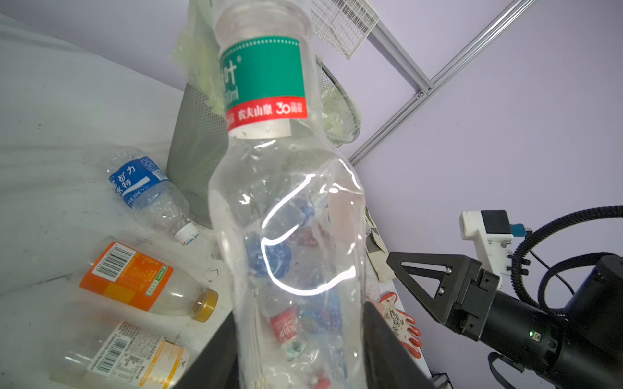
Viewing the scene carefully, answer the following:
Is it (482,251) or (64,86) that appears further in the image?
(64,86)

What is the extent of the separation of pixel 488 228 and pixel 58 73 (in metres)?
0.714

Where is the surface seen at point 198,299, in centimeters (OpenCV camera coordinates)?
(-15.1, 14.2, 30.8)

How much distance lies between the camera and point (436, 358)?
0.626 m

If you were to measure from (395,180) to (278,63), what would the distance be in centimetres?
81.5

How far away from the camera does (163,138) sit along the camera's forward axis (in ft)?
1.485

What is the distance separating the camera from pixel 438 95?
748 mm

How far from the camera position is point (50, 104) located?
35.4cm

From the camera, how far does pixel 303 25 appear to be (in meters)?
0.091

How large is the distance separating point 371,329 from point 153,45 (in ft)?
2.149

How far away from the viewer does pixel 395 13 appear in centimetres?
55.6

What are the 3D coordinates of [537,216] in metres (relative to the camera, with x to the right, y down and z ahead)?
(0.553, 0.056, 0.521)

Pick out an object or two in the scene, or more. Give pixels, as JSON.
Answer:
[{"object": "clear plastic bottle", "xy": [286, 208]}]

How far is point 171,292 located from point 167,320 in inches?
2.09

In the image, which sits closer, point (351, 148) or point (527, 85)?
point (527, 85)

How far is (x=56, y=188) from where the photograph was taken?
0.995 feet

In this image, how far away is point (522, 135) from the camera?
0.565 meters

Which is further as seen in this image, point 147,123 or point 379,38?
point 379,38
